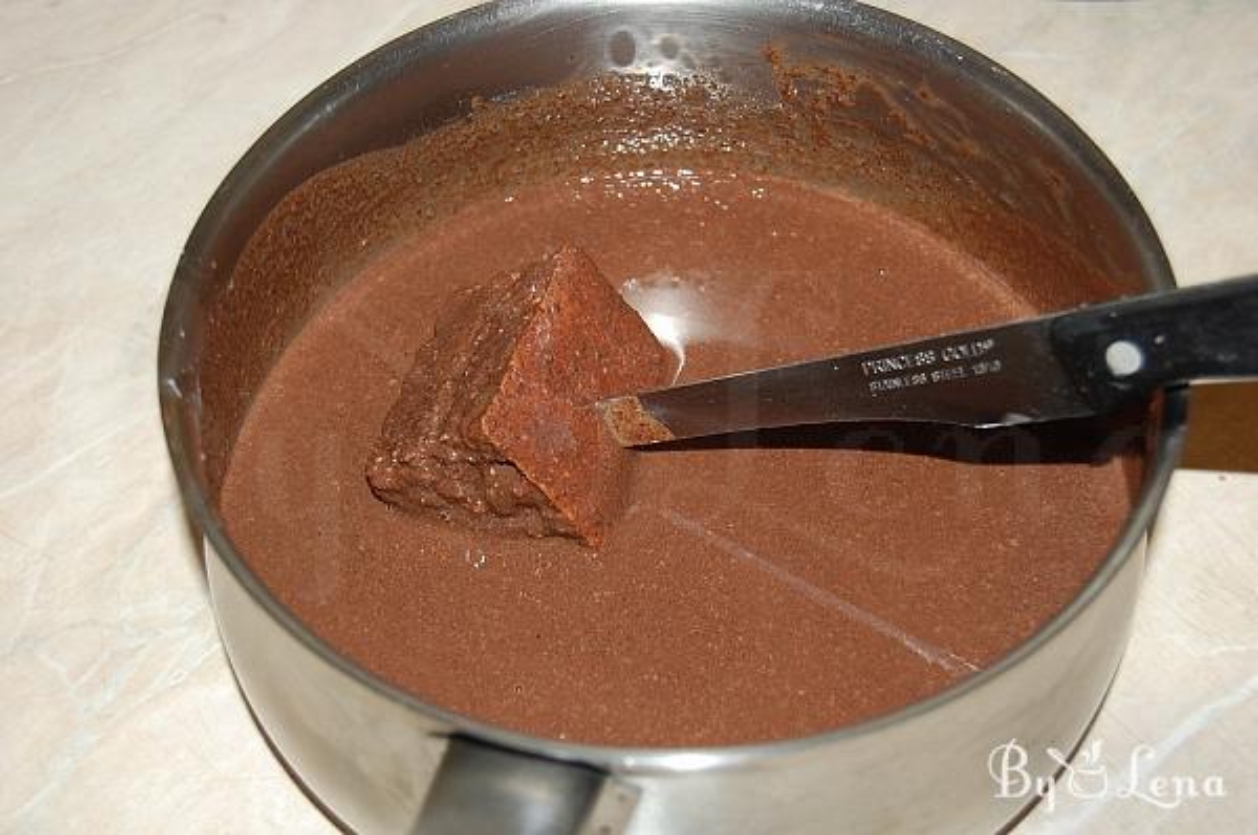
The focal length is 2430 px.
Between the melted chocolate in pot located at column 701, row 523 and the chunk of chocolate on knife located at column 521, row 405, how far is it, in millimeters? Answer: 43 mm
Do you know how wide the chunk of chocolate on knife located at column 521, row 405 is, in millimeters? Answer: 56 mm
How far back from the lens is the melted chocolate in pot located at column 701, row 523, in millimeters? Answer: 476 mm
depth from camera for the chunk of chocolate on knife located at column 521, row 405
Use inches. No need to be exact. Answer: 18 in
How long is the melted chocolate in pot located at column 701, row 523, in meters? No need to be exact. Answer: 0.18 m
